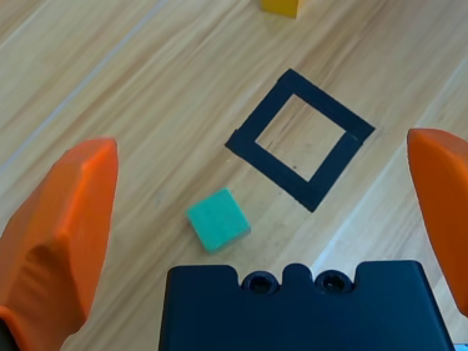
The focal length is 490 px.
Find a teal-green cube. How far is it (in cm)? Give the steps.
Pixel: (219, 222)
Edges: (206, 199), (230, 241)
Size in the image = sqrt((230 - 206)^2 + (241 - 199)^2) = 48 px
Real size: about 4.0 cm
Distance from the camera = focal length * real size / size in the image = 490 * 4.0 / 48 = 40.8 cm
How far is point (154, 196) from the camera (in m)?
0.456
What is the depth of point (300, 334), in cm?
7.1
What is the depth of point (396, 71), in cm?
48.2
